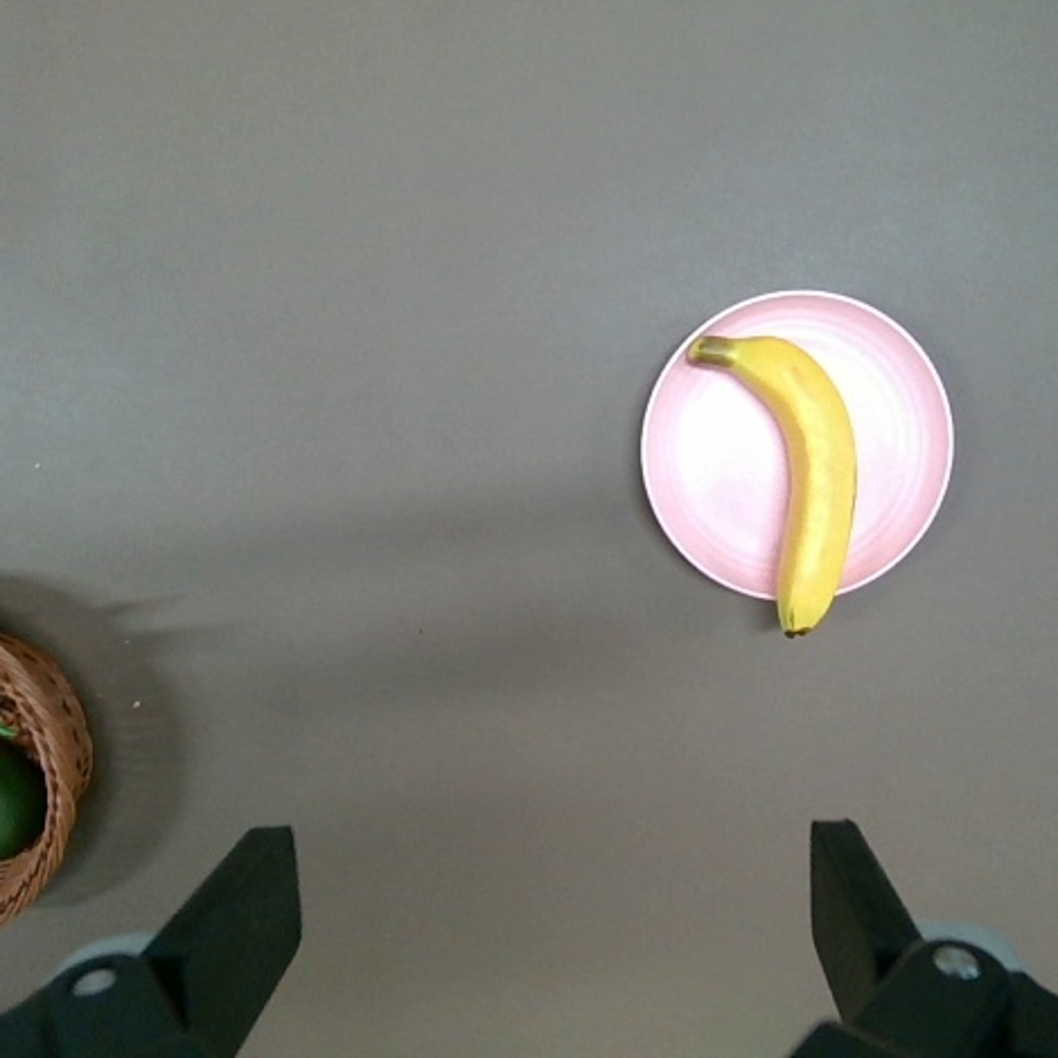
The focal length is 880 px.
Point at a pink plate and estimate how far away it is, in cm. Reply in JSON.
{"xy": [707, 486], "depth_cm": 57.8}
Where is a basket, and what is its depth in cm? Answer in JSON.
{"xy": [46, 844], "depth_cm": 55.7}
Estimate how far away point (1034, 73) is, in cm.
53.7
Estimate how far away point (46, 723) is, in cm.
55.1
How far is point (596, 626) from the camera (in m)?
0.60
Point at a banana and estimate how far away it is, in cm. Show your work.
Position in the image: (799, 461)
Edges: (750, 336), (838, 590)
Span in the image = √((838 - 750)² + (590 - 336)²) = 269 px
True span ≈ 16.5 cm
Depth = focal length · true span / span in the image = 880 · 16.5 / 269 = 54.0 cm
